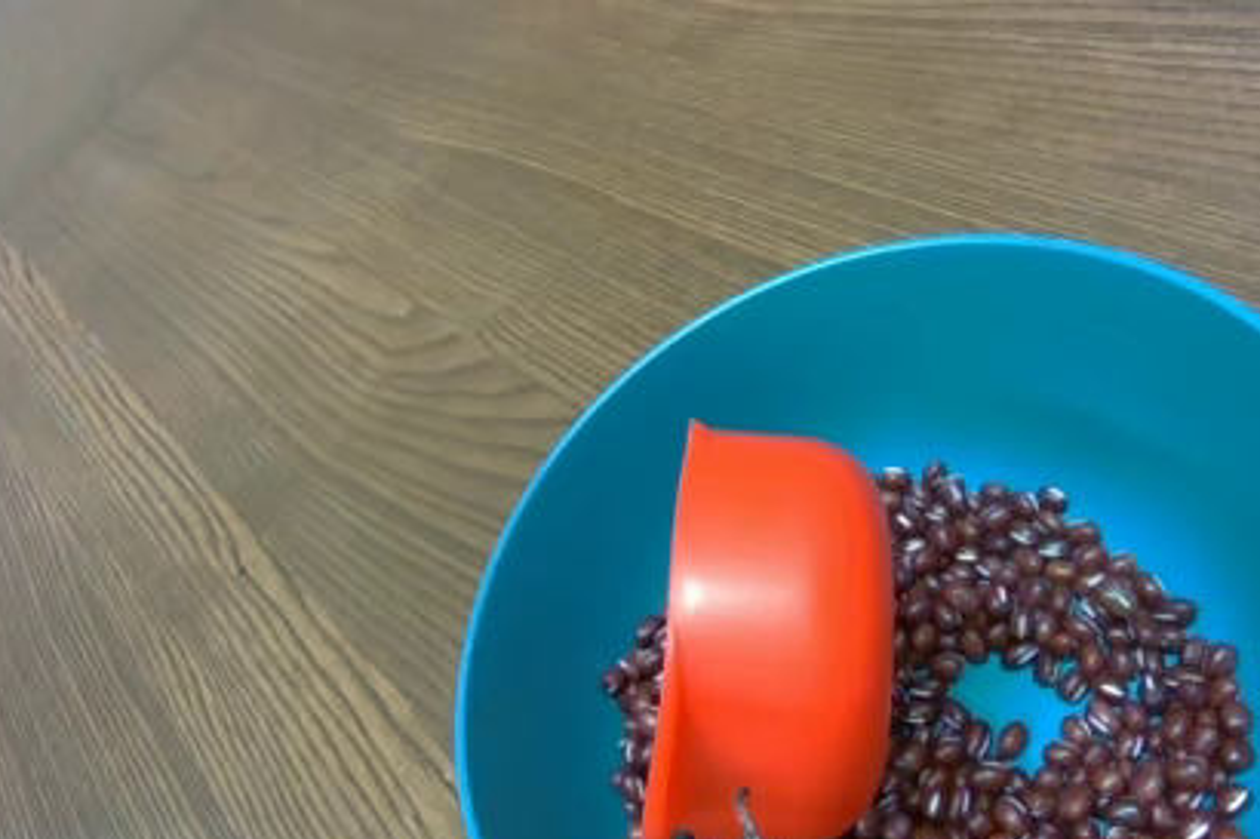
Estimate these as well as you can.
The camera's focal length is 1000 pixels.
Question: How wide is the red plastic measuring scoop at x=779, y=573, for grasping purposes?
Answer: About 3.0 centimetres across.

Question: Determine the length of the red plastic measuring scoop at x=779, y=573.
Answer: Looks like 5.5 centimetres.

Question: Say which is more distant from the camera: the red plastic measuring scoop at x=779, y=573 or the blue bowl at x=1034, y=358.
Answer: The blue bowl, by depth.

